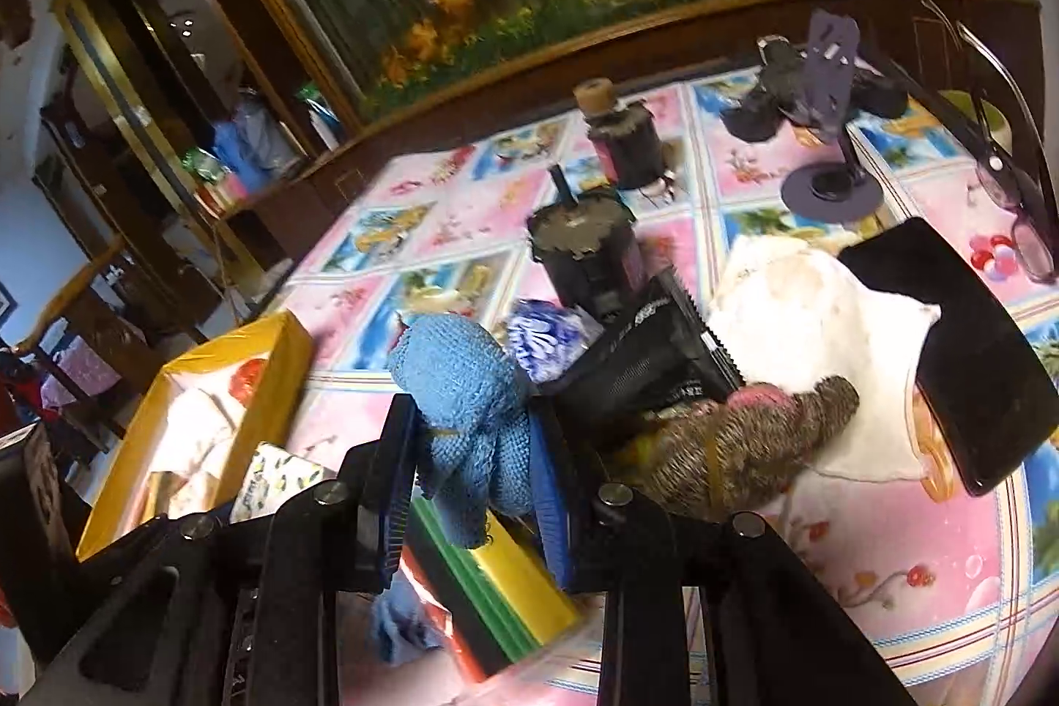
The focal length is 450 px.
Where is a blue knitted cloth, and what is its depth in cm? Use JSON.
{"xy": [471, 393], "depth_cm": 10.4}
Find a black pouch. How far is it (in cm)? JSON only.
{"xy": [658, 357], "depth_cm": 17.6}
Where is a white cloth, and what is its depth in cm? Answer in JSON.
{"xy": [792, 314], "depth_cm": 16.0}
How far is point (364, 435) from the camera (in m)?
0.294
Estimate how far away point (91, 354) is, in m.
2.660
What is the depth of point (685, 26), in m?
0.922
